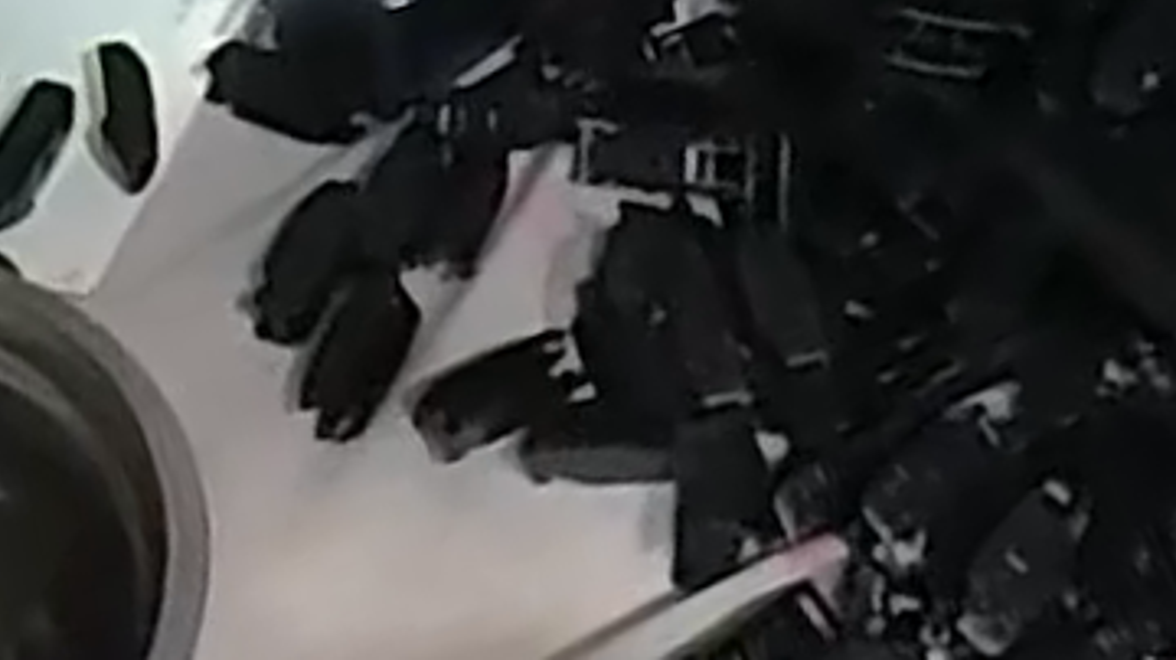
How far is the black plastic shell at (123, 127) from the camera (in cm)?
59.0
